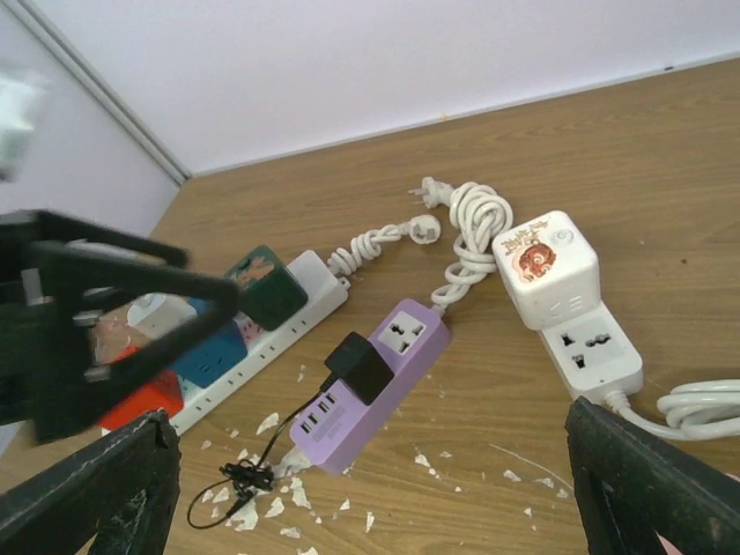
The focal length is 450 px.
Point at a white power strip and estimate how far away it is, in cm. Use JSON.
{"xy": [327, 291], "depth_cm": 46.4}
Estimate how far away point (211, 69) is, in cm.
67.4
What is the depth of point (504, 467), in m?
0.320
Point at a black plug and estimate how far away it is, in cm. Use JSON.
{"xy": [355, 363], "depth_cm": 33.0}
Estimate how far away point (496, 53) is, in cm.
54.7
